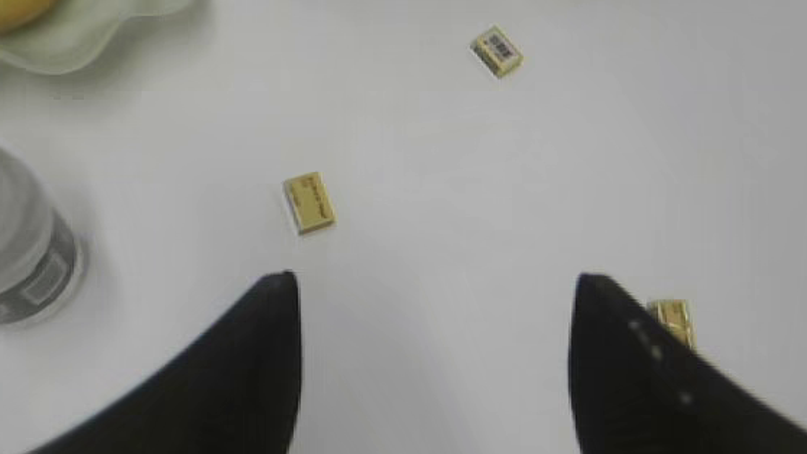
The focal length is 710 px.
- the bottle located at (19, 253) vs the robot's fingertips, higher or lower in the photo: higher
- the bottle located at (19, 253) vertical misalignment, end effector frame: down 72 mm
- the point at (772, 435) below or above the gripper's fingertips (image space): below
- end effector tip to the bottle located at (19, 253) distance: 235 mm
